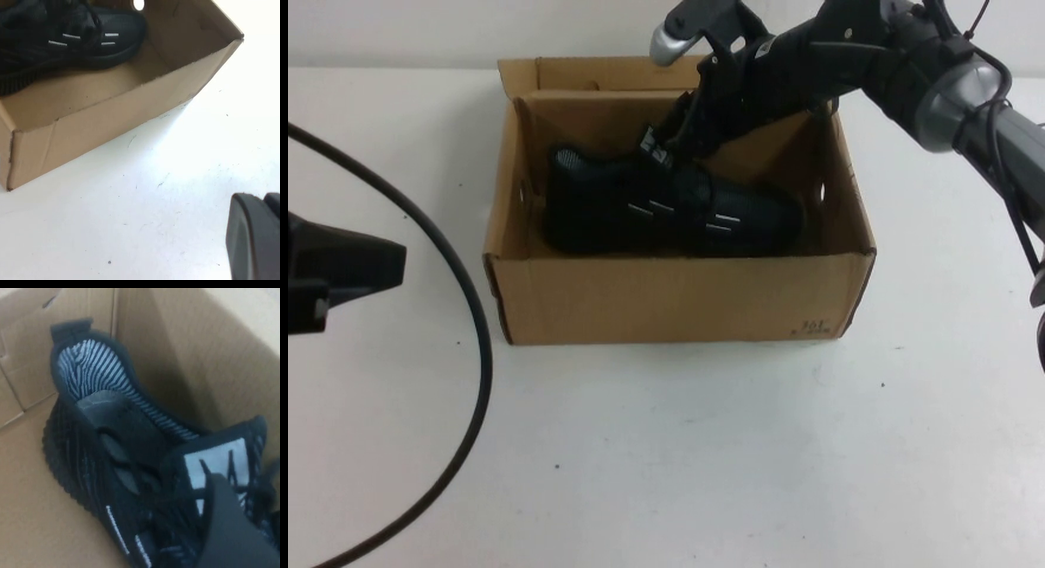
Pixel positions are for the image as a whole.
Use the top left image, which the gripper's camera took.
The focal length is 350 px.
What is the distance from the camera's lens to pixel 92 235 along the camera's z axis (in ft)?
1.228

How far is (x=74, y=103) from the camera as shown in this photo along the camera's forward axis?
0.439 m

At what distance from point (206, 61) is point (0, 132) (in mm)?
241

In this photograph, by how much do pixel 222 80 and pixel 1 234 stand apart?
406 mm

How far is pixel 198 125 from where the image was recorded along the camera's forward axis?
0.513m

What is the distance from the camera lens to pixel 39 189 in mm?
380

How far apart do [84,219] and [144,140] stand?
0.137 meters

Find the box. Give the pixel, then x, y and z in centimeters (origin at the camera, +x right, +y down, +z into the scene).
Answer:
[103,128], at (-3.9, -1.2, 37.1)

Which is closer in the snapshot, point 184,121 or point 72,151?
point 72,151

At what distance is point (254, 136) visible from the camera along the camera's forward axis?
0.540 meters

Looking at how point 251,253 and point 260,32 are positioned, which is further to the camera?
point 260,32

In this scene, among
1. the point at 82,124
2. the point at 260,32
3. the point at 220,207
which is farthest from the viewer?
the point at 260,32

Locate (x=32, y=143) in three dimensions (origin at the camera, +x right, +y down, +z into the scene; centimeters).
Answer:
(-8.7, 0.3, 28.4)

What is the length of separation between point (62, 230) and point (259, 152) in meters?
0.311

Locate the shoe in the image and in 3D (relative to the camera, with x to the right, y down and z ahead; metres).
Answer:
(50, 41), at (-0.099, -0.111, 0.396)

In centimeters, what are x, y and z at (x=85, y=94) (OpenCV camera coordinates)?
(-6.9, -5.8, 45.2)

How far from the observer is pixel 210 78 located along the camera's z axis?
19.33 inches

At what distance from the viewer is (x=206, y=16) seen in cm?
45.8

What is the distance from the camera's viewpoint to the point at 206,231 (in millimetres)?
427
